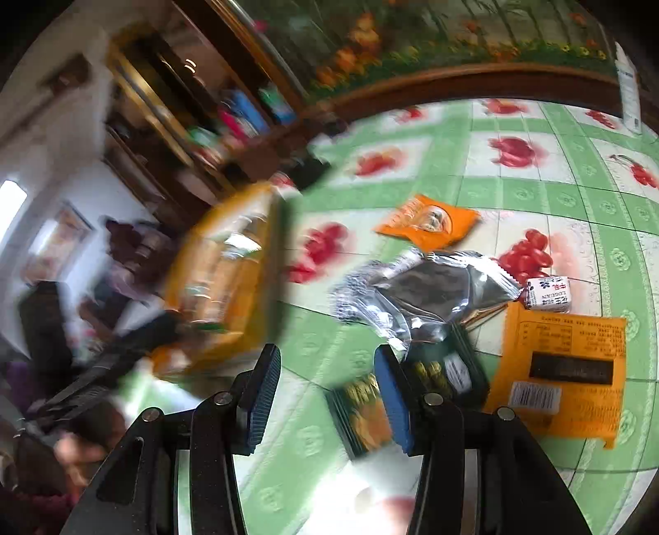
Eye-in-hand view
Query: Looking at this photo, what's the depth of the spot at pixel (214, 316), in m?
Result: Approximately 0.230 m.
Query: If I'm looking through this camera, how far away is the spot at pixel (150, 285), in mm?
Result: Close to 2723 mm.
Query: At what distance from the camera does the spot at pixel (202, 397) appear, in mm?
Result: Approximately 233 mm.
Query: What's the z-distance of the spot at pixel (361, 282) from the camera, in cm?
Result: I'd say 20.0 cm.
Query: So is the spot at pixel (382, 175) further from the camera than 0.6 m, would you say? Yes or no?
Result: No.
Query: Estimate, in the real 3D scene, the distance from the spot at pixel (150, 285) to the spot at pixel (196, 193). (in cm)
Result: The distance is about 166.0 cm.
